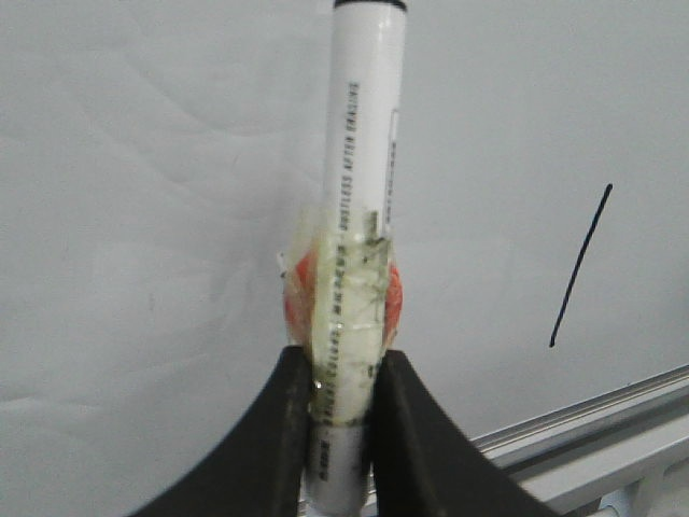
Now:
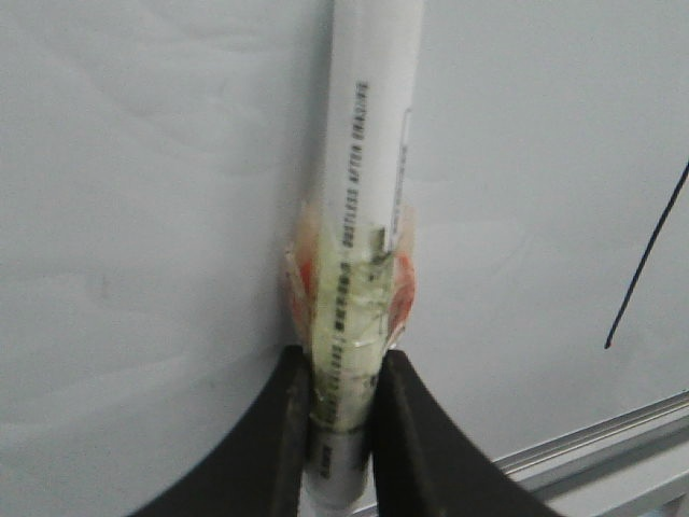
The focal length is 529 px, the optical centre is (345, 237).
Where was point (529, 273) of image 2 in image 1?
[482, 284]
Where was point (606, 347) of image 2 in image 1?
[551, 345]
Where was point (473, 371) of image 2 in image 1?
[443, 364]
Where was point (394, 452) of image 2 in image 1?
on the gripper
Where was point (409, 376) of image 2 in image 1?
on the gripper
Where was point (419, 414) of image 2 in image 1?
on the gripper
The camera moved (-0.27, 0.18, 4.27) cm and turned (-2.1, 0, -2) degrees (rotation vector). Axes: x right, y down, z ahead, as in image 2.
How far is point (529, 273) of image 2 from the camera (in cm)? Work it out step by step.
In image 1: (482, 284)
Lens distortion: small
With the camera's turn undone = (482, 284) rotated by (2.1, 0, 2) degrees = (480, 269)
Shift in x = 480 - 529 = -49 px
Pixels from centre = 480 - 345 = 135 px
Depth = (focal length * move right - pixels from centre * move ahead) / shift = (529 * (-0.27) - 135 * 4.27) / (-49) = (-142.83 - 576.45) / (-49) = -719.28 / (-49) = 14.7 cm
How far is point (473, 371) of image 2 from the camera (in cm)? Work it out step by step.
In image 1: (443, 364)
Lens distortion: small
With the camera's turn undone = (443, 364) rotated by (2.1, 0, 2) degrees = (438, 347)
Shift in x = 438 - 473 = -35 px
Pixels from centre = 438 - 345 = 93 px
Depth = (focal length * move right - pixels from centre * move ahead) / shift = (529 * (-0.27) - 93 * 4.27) / (-35) = (-142.83 - 397.11) / (-35) = -539.94 / (-35) = 15.4 cm
